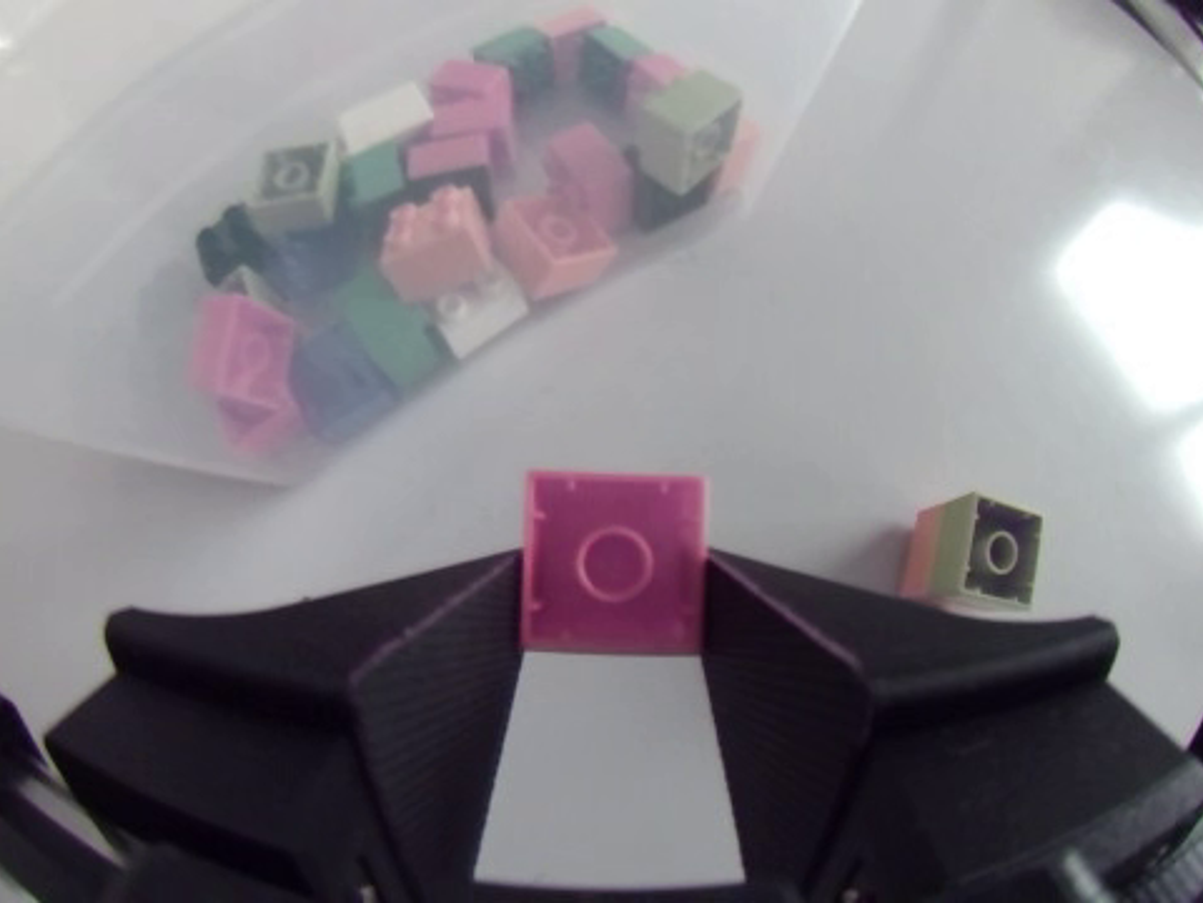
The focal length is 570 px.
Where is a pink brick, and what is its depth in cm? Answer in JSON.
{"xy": [615, 558], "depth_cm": 9.4}
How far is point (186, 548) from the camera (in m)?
0.180
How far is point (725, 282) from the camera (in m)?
0.215
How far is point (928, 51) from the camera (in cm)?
27.8
